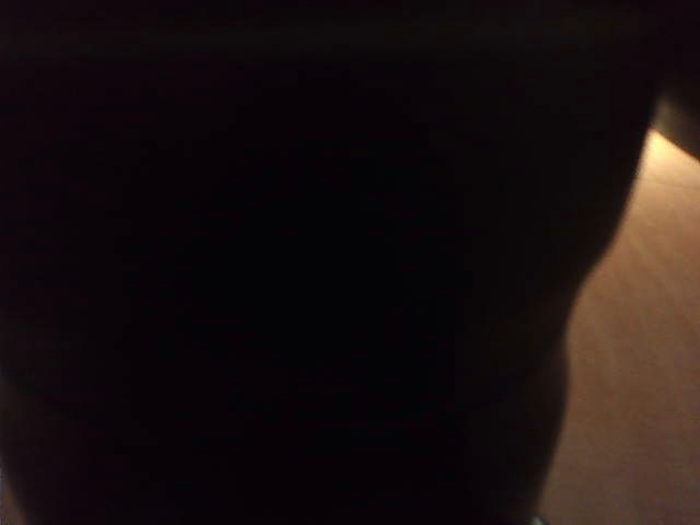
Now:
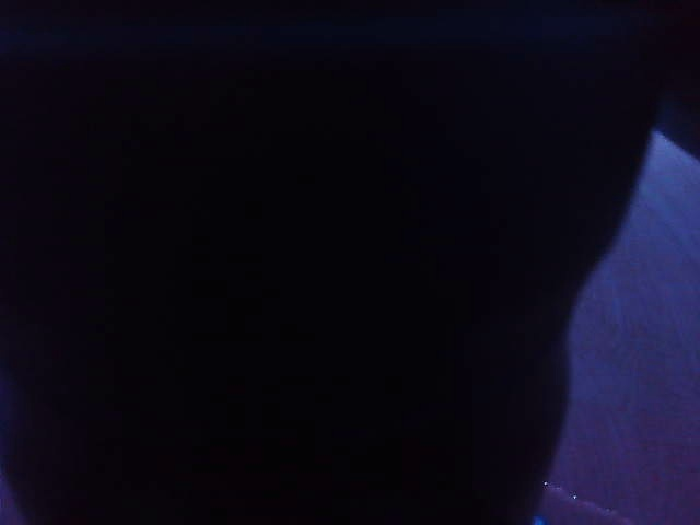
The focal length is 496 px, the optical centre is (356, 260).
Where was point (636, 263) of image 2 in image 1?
[631, 327]
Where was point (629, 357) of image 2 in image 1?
[625, 422]
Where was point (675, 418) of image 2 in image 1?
[668, 482]
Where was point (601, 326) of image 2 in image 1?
[599, 392]
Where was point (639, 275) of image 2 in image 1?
[635, 339]
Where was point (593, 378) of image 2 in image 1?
[591, 445]
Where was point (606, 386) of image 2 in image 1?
[604, 452]
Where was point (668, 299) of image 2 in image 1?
[663, 363]
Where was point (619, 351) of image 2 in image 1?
[616, 417]
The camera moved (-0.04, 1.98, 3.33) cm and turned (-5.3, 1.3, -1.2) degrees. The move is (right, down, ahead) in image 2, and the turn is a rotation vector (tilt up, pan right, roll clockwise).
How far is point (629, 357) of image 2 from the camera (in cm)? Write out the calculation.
Match in image 1: (625, 422)
Lens distortion: small
With the camera's turn undone = (625, 422) rotated by (5.3, -1.3, 1.2) degrees = (601, 376)
Parallax in x = 601 − 629 = -28 px
Pixels from centre = 601 − 356 = 245 px
Depth = (focal length × move right − pixels from centre × move ahead) ÷ parallax = (496 × (-0.04) − 245 × 3.33) ÷ (-28) = (-19.84 − 815.85) ÷ (-28) = -835.69 ÷ (-28) = 29.8 cm
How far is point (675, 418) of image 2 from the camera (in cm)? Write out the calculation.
Match in image 1: (668, 482)
Lens distortion: small
With the camera's turn undone = (668, 482) rotated by (5.3, -1.3, 1.2) degrees = (638, 432)
Parallax in x = 638 − 675 = -37 px
Pixels from centre = 638 − 356 = 282 px
Depth = (focal length × move right − pixels from centre × move ahead) ÷ parallax = (496 × (-0.04) − 282 × 3.33) ÷ (-37) = (-19.84 − 939.06) ÷ (-37) = -958.9 ÷ (-37) = 25.9 cm
